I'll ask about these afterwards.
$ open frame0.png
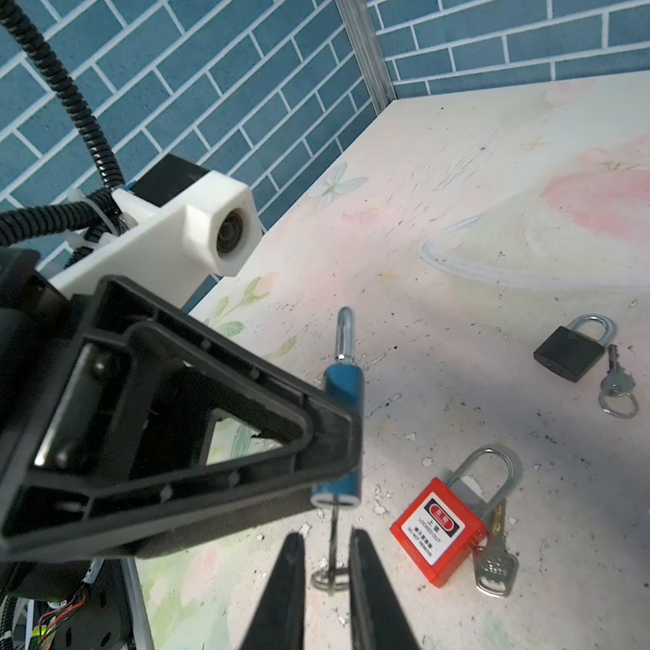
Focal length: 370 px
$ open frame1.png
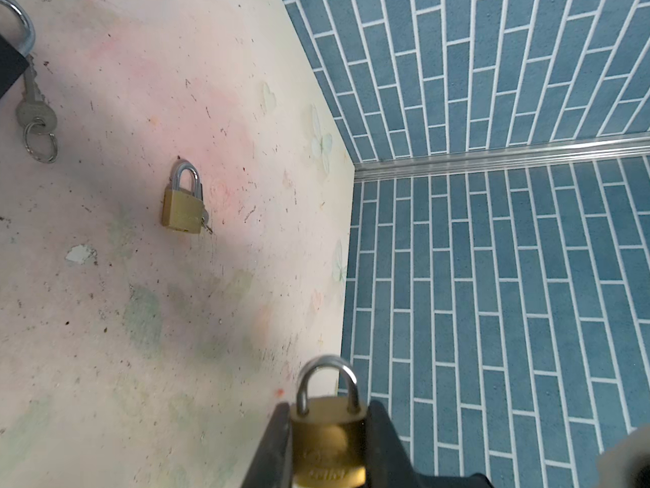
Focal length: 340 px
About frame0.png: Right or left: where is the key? right
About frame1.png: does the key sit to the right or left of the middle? left
